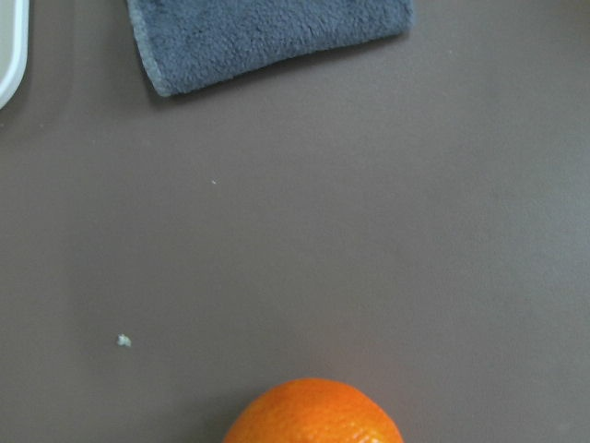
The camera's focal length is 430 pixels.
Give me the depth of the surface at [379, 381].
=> 7.1 inches
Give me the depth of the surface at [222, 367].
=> 7.3 inches
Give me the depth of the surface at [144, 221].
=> 7.7 inches
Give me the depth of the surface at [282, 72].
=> 7.9 inches
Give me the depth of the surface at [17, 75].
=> 7.7 inches
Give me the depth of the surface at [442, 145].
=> 7.6 inches
